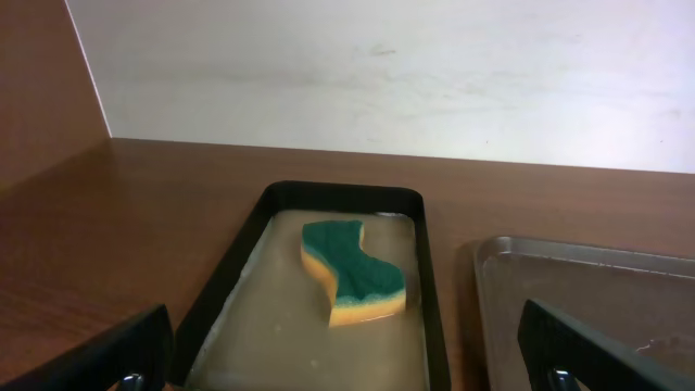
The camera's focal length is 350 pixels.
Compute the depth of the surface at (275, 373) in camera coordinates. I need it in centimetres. 26.1cm
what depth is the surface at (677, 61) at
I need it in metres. 0.502m
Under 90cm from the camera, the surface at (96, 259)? yes
